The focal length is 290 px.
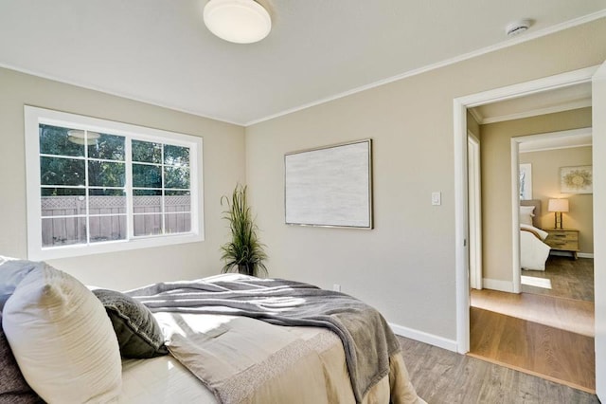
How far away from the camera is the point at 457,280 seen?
2.46m

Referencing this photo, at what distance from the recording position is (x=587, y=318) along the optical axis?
10.2ft

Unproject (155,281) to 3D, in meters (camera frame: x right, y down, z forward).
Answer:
(-1.72, 0.92, 3.40)

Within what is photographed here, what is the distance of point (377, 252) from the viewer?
9.72 feet

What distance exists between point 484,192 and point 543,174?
11.4ft

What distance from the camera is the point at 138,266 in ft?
10.7

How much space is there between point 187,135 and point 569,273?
21.0 ft

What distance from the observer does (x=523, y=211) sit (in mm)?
6363

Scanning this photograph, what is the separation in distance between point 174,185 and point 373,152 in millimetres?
2508

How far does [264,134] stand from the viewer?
13.5ft

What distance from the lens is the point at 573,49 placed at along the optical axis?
78.4 inches

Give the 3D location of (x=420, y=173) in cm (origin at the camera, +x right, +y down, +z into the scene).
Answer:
(108, -27, 268)

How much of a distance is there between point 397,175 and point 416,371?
1.66m

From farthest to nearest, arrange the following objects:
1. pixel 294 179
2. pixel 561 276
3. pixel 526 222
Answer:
pixel 526 222 → pixel 561 276 → pixel 294 179

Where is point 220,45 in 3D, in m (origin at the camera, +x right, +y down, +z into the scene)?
(-0.62, -1.17, 2.17)

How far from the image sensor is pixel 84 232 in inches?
117

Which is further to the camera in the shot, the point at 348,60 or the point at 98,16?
the point at 348,60

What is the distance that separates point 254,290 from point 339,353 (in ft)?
2.85

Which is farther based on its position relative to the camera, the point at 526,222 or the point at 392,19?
the point at 526,222

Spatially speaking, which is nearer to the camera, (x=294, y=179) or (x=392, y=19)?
(x=392, y=19)

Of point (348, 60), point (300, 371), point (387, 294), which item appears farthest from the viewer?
point (387, 294)

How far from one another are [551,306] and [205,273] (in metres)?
4.29

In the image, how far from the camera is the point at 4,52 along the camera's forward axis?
2.26 meters
